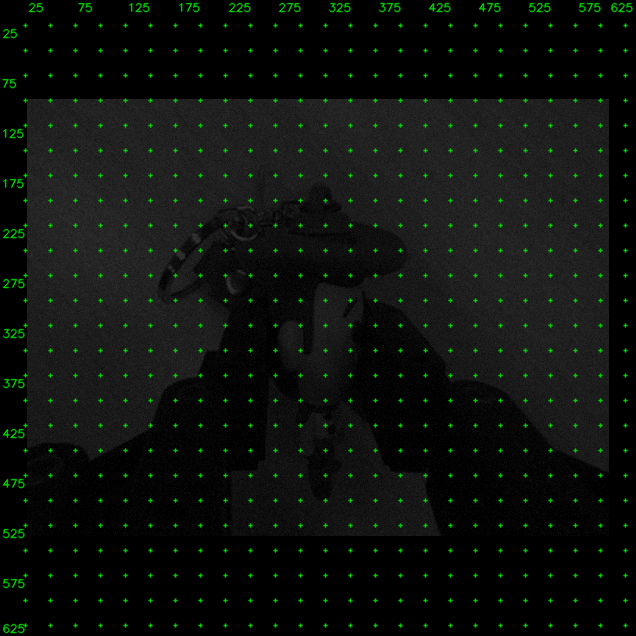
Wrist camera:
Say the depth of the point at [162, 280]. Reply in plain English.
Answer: Around 11.3 centimeters.
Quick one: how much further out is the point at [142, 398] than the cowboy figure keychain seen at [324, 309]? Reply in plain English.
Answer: Something like 4.4 centimeters.
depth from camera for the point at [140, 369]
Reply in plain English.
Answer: Its depth is about 12.0 centimeters.
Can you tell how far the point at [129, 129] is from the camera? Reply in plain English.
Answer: Close to 11.4 centimeters.
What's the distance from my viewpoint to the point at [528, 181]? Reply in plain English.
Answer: Roughly 12.4 centimeters from the viewpoint.
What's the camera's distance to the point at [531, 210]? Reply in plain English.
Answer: About 12.5 centimeters.
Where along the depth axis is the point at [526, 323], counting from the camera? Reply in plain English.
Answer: 12.7 centimeters or so.
